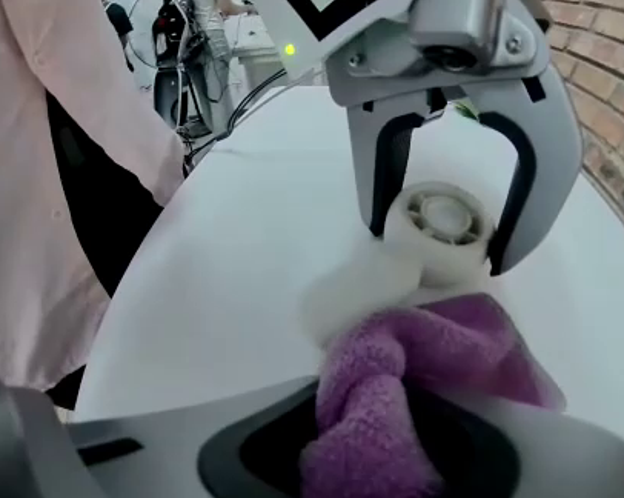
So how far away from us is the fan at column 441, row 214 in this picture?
128 millimeters
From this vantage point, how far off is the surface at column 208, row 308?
148 millimeters
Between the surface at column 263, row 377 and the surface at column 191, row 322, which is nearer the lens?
the surface at column 263, row 377
